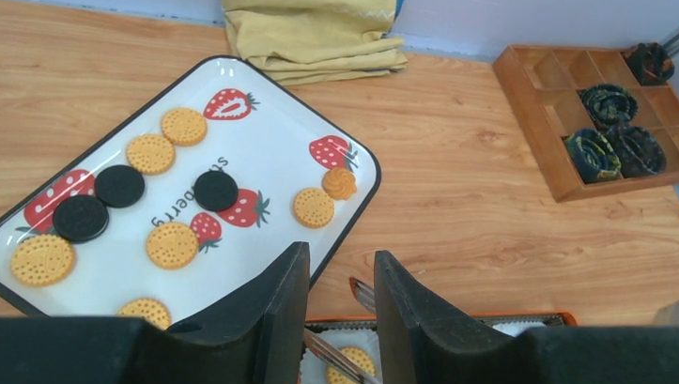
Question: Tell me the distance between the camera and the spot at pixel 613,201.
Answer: around 63.2 cm

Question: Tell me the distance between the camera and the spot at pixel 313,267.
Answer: around 43.4 cm

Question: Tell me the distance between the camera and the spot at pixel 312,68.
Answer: around 53.1 cm

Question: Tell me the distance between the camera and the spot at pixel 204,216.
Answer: around 43.0 cm

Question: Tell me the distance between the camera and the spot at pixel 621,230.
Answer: around 60.9 cm

